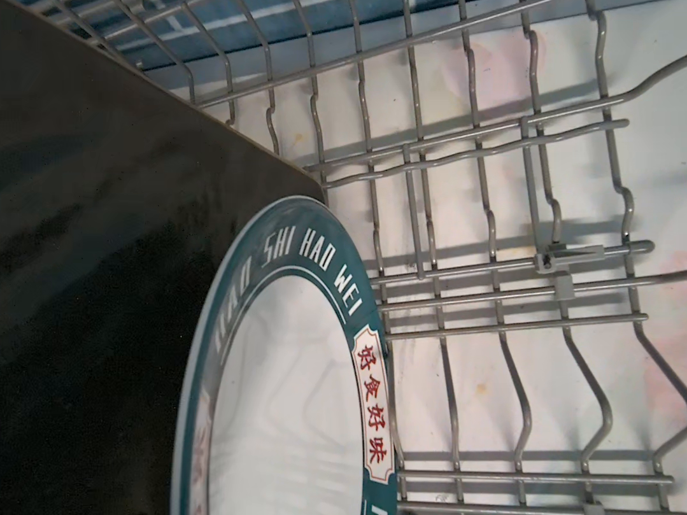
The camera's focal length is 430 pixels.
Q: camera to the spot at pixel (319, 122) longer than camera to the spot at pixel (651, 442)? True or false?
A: True
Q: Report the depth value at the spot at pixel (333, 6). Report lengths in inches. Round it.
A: 10 inches
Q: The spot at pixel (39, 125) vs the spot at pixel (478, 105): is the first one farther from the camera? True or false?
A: False
